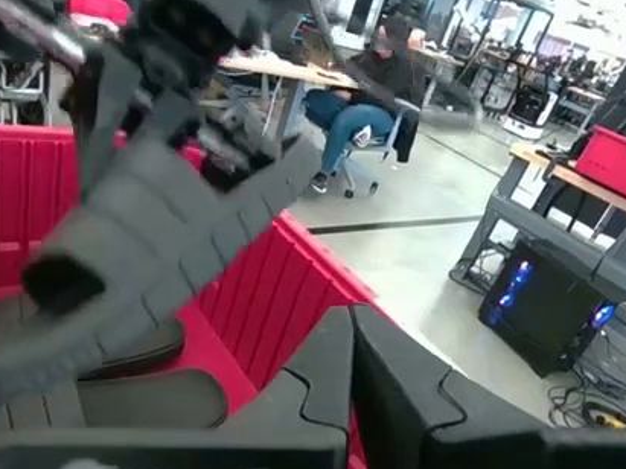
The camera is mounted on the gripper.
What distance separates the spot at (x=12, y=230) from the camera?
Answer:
approximately 0.54 m
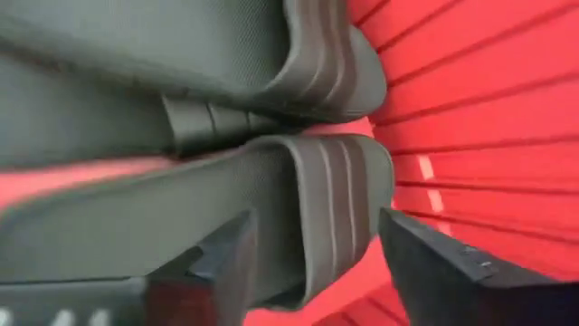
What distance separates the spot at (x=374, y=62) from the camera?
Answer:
approximately 0.24 m
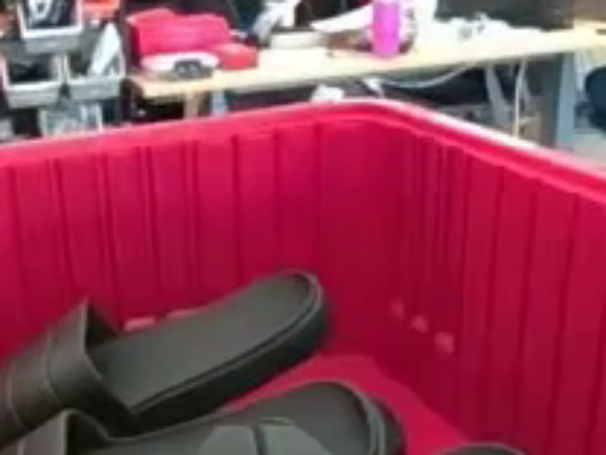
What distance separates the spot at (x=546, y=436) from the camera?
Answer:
approximately 0.54 m
